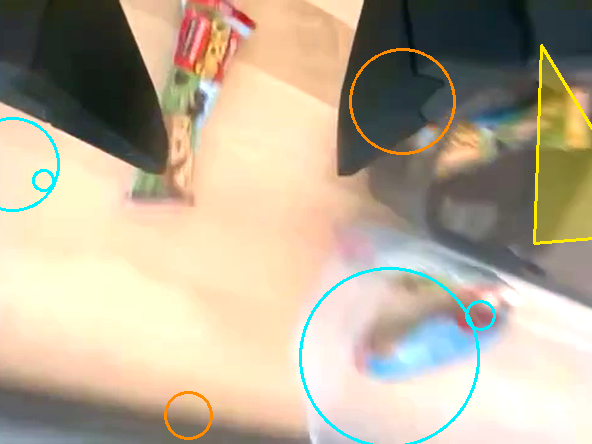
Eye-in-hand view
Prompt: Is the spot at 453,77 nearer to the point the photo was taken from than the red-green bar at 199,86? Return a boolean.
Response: True

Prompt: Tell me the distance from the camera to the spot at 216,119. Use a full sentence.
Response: The spot at 216,119 sits 24.1 centimeters from the camera.

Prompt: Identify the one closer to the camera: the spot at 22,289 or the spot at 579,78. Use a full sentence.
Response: Of the spot at 22,289 and the spot at 579,78, the camera is closer to the spot at 22,289.

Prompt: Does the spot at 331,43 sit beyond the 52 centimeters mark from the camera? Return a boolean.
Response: False

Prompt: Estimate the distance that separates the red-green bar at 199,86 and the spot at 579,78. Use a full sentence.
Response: In the real scene, the red-green bar at 199,86 and the spot at 579,78 are separated by 26.0 centimeters, point to point.

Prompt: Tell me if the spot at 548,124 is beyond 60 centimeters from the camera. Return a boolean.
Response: False

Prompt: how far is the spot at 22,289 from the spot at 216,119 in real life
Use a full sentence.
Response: The distance from the spot at 216,119 to the spot at 22,289 is 15.9 centimeters.

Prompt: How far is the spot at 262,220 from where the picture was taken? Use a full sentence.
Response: The z-distance from the camera to the spot at 262,220 is 26.5 centimeters.

